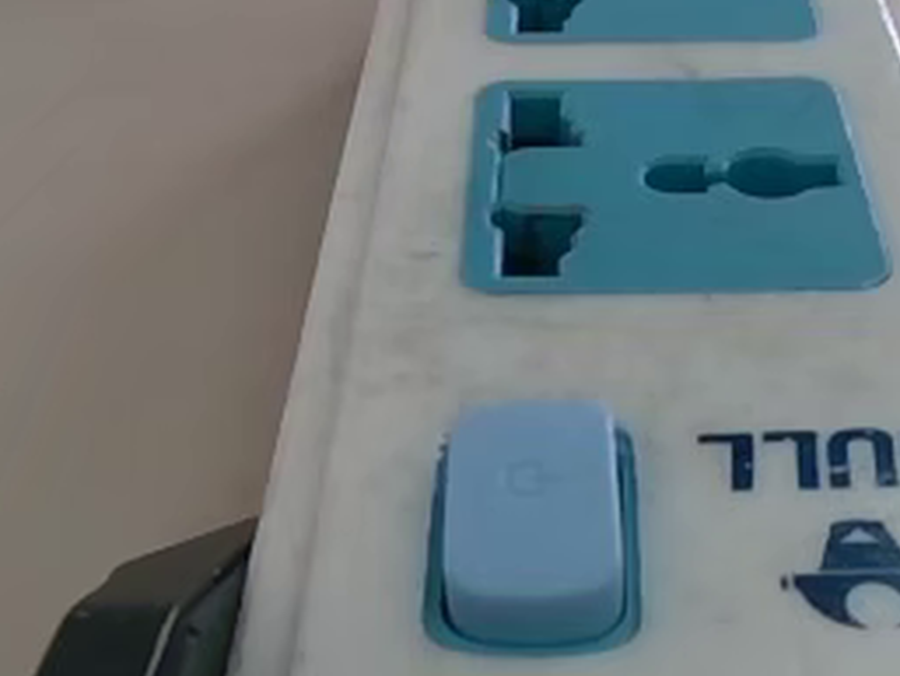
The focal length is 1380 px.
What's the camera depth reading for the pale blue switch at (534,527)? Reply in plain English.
From the lens, the pale blue switch at (534,527) is about 82 millimeters away.

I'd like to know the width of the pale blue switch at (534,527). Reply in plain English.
For the pale blue switch at (534,527), the width is 12 millimeters.

